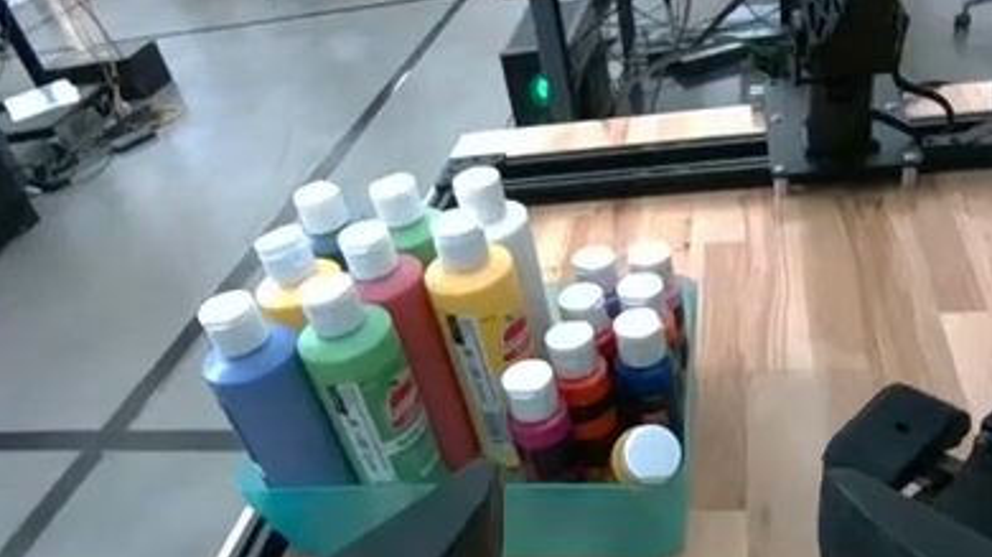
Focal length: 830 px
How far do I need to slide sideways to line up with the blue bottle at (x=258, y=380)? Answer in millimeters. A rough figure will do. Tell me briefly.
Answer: Should be 176 millimetres to the left.
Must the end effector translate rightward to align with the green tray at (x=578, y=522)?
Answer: No.
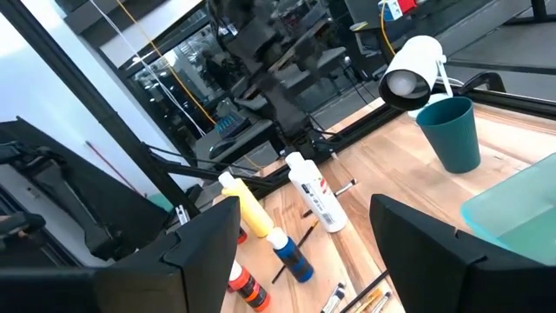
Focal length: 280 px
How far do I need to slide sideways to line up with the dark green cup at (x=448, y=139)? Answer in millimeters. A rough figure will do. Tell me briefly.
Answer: Should be 243 millimetres to the right.
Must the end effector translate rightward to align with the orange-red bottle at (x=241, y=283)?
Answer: No.
